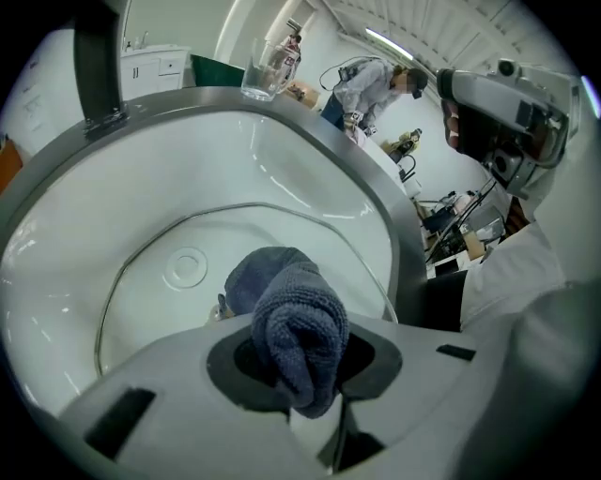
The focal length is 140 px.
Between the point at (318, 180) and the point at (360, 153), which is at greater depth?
the point at (360, 153)
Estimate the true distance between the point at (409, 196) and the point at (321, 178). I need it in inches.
191.0 inches
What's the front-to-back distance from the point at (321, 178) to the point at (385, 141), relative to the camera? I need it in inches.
104.6 inches
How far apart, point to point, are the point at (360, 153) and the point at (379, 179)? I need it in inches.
3.3 inches
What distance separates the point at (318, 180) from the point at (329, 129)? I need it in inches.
6.0 inches
